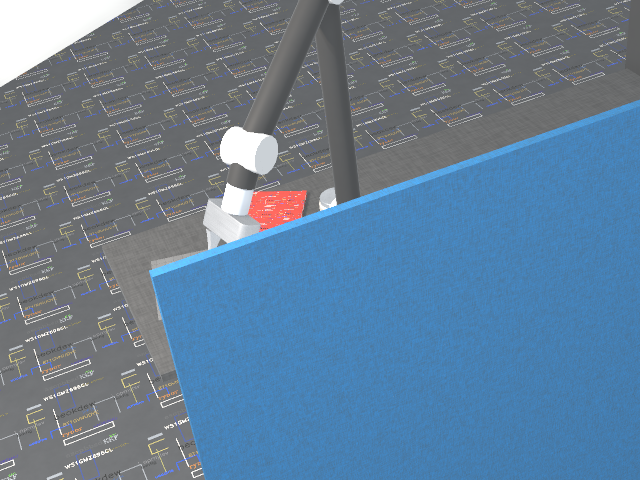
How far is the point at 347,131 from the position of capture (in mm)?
2261

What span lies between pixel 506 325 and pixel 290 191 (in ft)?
2.914

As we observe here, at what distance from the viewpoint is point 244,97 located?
4.626 m

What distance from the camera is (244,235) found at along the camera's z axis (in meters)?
1.950

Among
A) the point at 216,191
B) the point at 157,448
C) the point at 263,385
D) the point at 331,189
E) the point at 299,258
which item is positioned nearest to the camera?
the point at 299,258

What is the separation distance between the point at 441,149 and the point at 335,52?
0.882 m

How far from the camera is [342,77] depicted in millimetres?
2178

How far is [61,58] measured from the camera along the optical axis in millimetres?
5133

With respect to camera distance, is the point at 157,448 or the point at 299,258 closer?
the point at 299,258

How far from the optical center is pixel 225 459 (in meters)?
2.016

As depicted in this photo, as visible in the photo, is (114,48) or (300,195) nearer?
(300,195)

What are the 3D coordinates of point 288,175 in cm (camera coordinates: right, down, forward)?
(-12.6, -25.9, 409.0)

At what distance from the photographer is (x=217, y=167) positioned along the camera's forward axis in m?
4.191

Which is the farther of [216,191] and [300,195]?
[216,191]

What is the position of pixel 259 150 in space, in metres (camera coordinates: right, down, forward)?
(-0.114, -0.168, 1.914)

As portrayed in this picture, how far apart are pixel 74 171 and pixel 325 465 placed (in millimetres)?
2489

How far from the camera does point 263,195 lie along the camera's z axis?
2.830 meters

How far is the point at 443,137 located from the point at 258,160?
118.6cm

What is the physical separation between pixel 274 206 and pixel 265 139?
2.850 feet

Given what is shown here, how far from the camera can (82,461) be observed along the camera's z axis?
301.2 cm

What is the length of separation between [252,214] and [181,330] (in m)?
1.002

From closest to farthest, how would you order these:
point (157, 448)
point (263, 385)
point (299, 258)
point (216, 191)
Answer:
point (299, 258) → point (263, 385) → point (157, 448) → point (216, 191)

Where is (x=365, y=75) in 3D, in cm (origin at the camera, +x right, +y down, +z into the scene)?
(20.8, -75.4, 467.1)
